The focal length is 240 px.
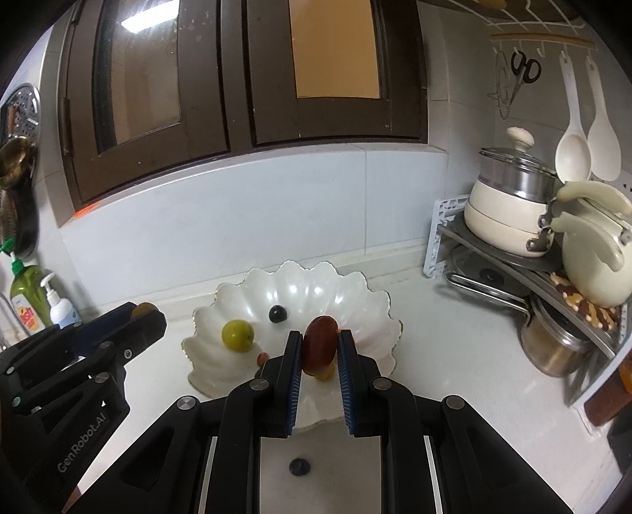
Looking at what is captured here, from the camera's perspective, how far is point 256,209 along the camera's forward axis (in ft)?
1.200

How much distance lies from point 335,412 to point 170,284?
0.356 m

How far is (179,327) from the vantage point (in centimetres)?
39.3

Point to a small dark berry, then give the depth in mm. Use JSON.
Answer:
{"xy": [277, 314], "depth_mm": 377}

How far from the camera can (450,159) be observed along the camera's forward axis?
40.2cm

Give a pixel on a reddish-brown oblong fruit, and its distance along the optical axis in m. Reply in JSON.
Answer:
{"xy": [320, 346], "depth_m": 0.116}

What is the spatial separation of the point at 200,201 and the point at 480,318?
508 mm

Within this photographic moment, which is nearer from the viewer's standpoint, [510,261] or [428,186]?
[510,261]

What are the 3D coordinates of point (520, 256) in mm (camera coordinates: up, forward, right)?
(23, 270, 296)

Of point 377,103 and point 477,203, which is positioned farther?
point 377,103

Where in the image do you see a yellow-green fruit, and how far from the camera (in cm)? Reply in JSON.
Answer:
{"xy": [236, 335], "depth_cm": 31.6}

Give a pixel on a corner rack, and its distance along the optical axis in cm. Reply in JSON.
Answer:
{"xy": [486, 253], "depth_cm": 29.9}

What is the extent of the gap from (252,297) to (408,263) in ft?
1.055

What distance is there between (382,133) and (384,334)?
1.213ft

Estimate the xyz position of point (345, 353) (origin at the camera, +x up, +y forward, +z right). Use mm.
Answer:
(-35, 100, 11)

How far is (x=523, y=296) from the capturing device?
299 mm

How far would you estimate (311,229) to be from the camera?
1.349 feet

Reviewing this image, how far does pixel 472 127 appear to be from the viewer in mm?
371

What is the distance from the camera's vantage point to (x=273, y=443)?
22.8cm

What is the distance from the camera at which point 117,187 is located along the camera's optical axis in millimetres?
318

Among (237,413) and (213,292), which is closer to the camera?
(237,413)
